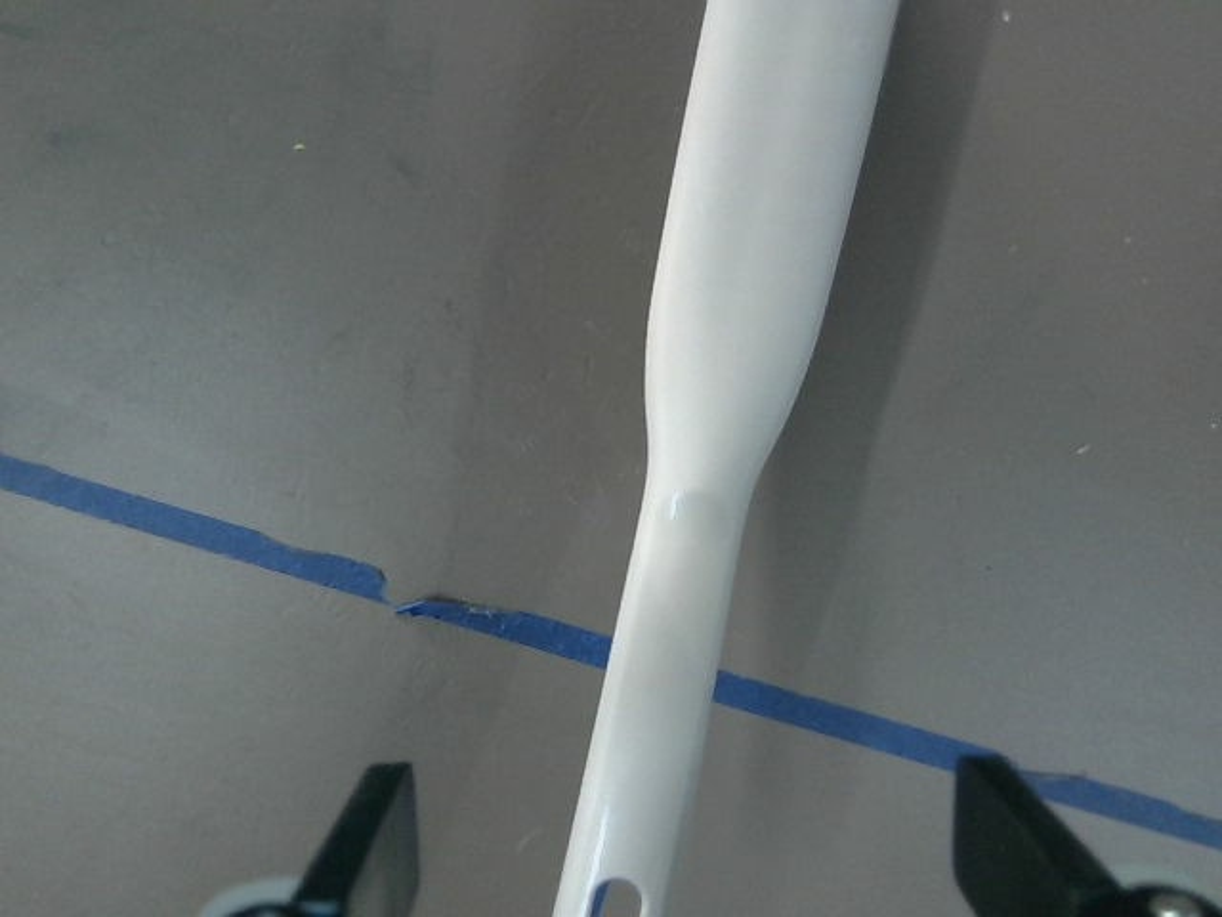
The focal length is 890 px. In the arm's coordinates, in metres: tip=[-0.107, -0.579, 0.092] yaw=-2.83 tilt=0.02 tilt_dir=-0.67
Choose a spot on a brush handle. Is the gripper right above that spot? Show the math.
Brush handle: pixel (787, 75)
Going straight down, the gripper lands at: (672, 711)
Offset right in the image ≈ 0.025 m
Offset up in the image ≈ 0.134 m
Image right, in the arm's axes = (cos(yaw), sin(yaw)) = (cos(-2.83), sin(-2.83)) = (-0.952, -0.307)
Image up, in the arm's axes = (-sin(yaw), cos(yaw)) = (0.307, -0.952)
Move = offset right × image right + offset up × image up = 0.025 × (-0.952, -0.307) + 0.134 × (0.307, -0.952) = (0.017, -0.135) m
Target = tip + move = (-0.107, -0.579) + (0.017, -0.135) = (-0.090, -0.714) m
Distance to move = √(0.017² + (-0.135)²) = 0.136 m
Lined up (within 0.02 m)? 0.136 ≥ 0.02, so no
